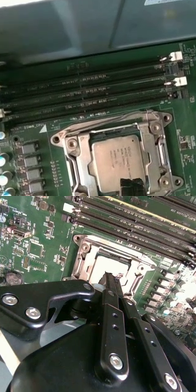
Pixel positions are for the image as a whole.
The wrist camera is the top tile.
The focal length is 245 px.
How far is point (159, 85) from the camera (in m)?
0.21
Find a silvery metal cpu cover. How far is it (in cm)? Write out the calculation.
Pixel: (158, 153)
Edges: (68, 169), (167, 152)
Span in pixels = sqrt((167 - 68)^2 + (169 - 152)^2) = 100 px
Physical span ≈ 8.2 cm
Depth = focal length * physical span / span in pixels = 245 * 8.2 / 100 = 20.1 cm
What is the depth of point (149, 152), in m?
0.20
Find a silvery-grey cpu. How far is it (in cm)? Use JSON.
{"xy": [116, 163], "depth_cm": 19.7}
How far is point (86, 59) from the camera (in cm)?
20.5
